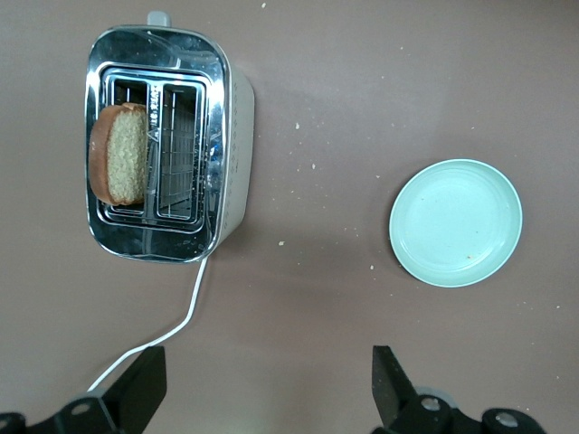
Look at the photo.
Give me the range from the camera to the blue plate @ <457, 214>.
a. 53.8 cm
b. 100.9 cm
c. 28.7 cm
a

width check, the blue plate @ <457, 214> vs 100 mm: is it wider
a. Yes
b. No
a

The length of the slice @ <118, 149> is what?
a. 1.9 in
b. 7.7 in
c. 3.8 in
c

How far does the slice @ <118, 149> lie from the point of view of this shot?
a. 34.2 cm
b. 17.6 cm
a

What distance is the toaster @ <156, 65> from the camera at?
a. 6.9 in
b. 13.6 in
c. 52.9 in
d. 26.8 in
b

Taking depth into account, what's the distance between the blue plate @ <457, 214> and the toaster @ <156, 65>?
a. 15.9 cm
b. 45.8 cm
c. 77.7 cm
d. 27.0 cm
b

